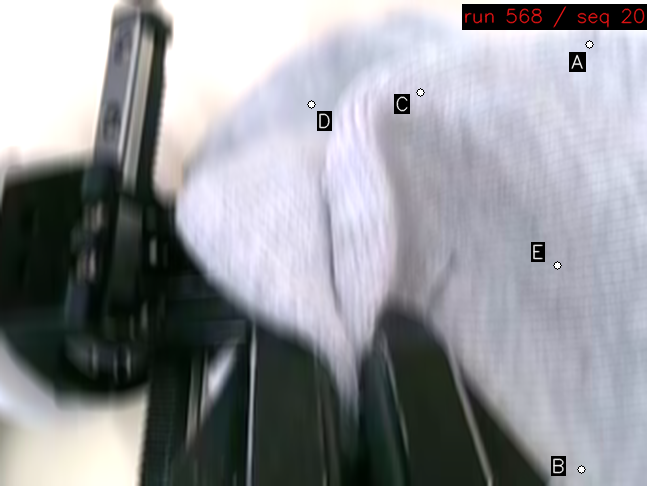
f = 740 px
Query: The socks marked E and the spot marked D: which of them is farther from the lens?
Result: spot marked D
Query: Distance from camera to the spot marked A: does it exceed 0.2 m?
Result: no
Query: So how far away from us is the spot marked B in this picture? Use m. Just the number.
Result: 0.10
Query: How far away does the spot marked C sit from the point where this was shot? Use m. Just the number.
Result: 0.10
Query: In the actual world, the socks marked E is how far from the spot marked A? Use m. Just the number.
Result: 0.03
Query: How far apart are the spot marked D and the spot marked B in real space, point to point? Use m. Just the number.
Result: 0.10
